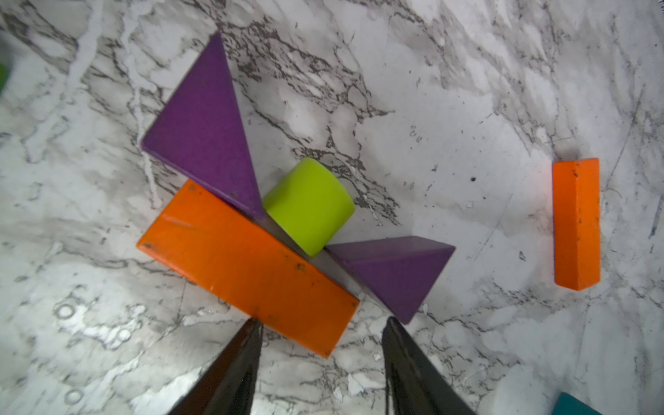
In inches, what are the coordinates of the long orange painted rectangular bar in a camera-aligned frame (x right, y up, z backward) whose origin is the gripper's fingertip point?
[-1.2, 1.1, 0.2]
Measured from the camera, what are the coordinates of the lime-green cylinder stub along x right, y up, z backward? Please use inches.
[-0.2, -0.1, -3.8]
